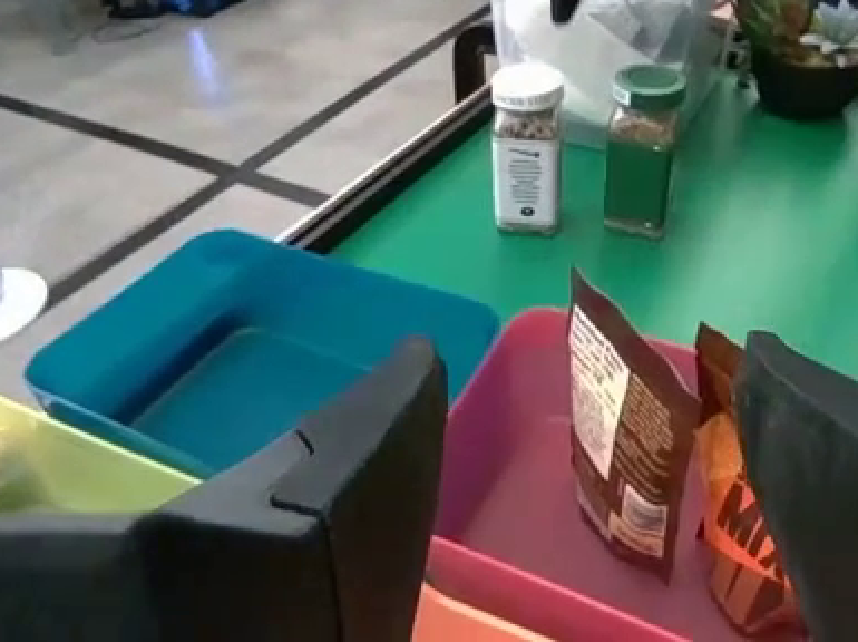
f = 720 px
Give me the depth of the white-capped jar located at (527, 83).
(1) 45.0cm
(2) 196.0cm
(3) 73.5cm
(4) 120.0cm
(1) 45.0cm

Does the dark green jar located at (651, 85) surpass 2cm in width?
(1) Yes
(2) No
(1) Yes

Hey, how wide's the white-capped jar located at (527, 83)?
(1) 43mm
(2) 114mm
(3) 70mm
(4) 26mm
(1) 43mm

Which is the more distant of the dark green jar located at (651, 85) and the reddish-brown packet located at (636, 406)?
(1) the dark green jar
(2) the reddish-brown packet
(1) the dark green jar

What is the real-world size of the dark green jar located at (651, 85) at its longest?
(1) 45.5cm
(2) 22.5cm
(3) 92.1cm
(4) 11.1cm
(4) 11.1cm

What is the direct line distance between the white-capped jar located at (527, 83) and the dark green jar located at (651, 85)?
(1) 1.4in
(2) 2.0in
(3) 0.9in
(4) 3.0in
(4) 3.0in

